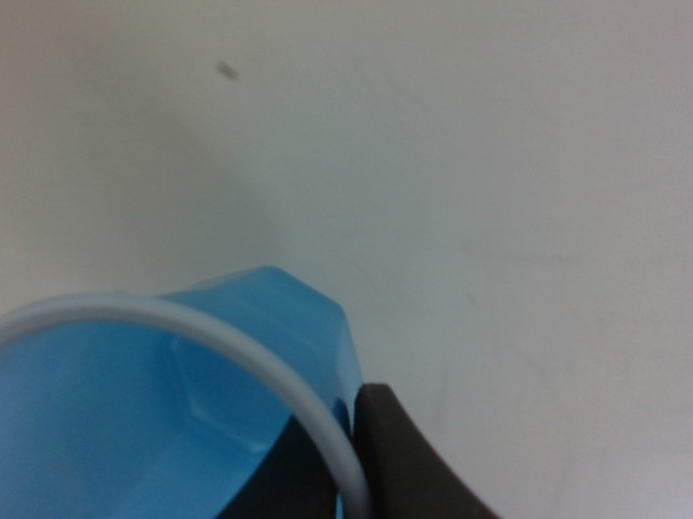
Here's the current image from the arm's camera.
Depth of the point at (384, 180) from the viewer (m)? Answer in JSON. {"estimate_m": 0.194}
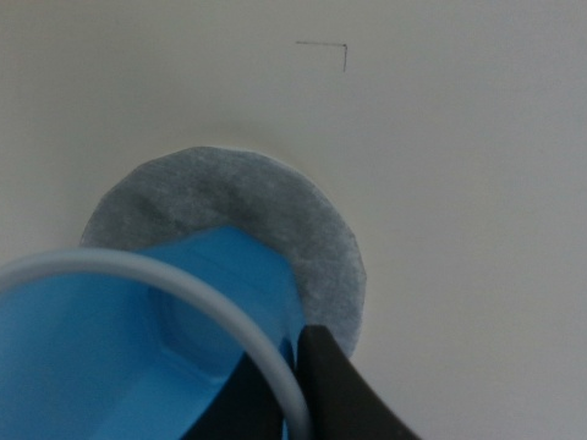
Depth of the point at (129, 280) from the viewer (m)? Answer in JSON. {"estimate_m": 0.164}
